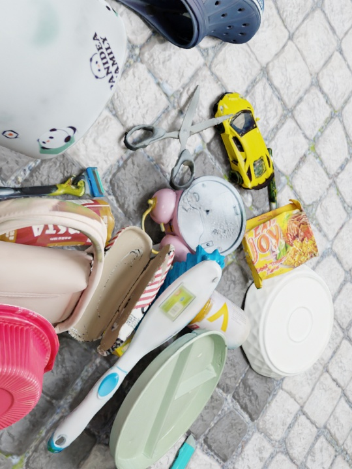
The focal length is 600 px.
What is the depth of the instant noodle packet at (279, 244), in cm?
95.8
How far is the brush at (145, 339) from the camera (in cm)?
76.3
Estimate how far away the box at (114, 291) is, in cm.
74.9
